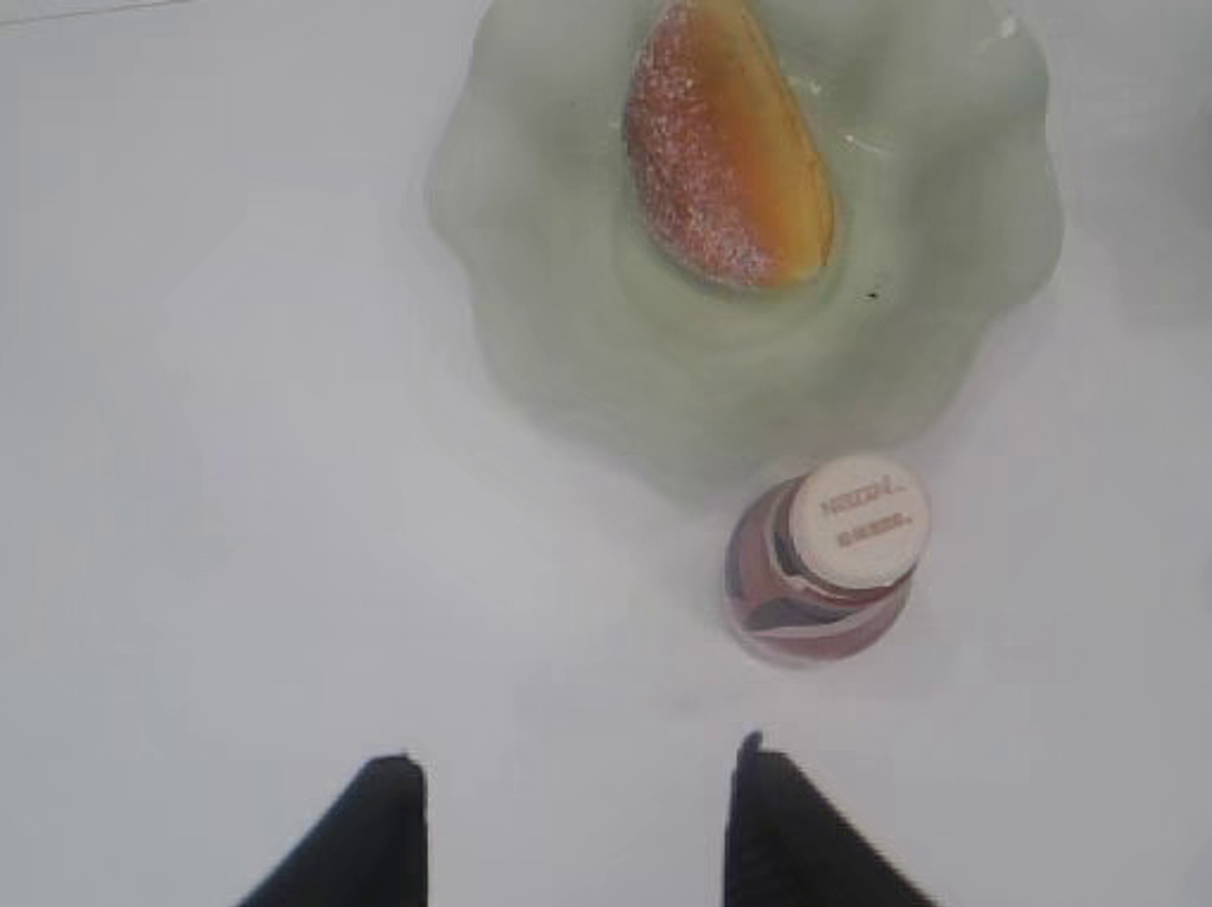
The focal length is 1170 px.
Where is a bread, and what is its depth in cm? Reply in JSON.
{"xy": [728, 172], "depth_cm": 40.2}
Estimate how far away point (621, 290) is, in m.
0.459
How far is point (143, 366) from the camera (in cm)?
47.8
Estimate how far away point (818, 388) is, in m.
0.437
